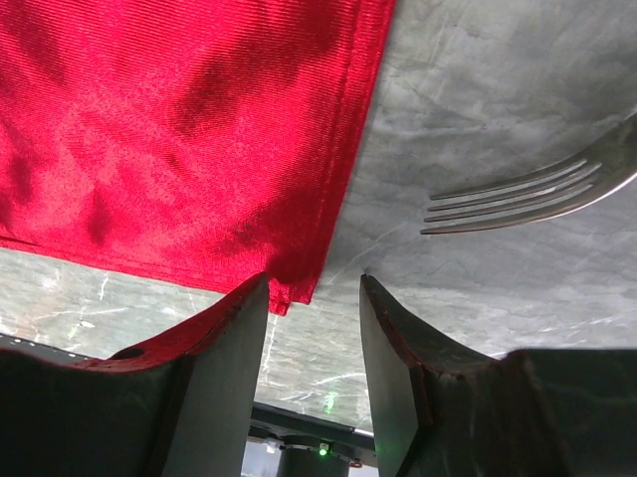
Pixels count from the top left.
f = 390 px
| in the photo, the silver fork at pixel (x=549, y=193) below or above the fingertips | above |
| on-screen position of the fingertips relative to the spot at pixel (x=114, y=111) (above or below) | below |
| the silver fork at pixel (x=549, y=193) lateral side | right |
